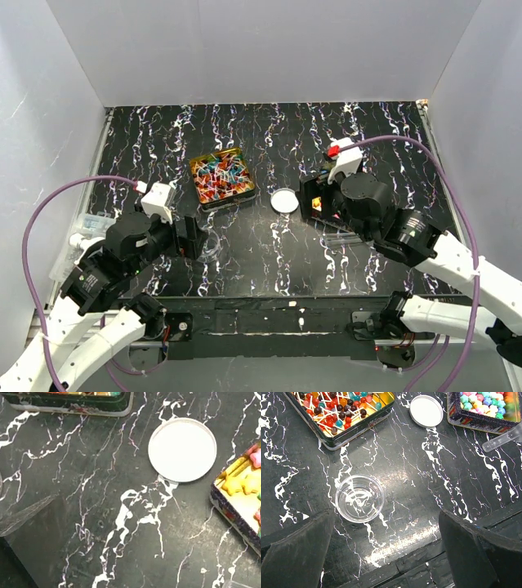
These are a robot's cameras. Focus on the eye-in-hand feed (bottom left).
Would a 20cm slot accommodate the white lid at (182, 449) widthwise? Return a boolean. True
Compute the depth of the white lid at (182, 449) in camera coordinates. 45.1cm.
